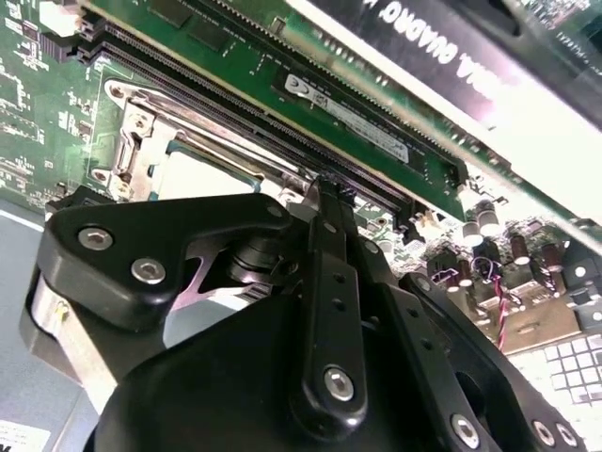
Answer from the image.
Q: Which is further off, pixel (181, 137) or pixel (284, 259)?
A: pixel (181, 137)
Q: Depth of pixel (280, 237) from the viewer?
A: Somewhere near 11.1 cm.
Q: Compute the depth of pixel (375, 276) in camera coordinates.
A: 10.7 cm.
Q: What depth does the camera see pixel (415, 175) at?
A: Estimated at 12.3 cm.
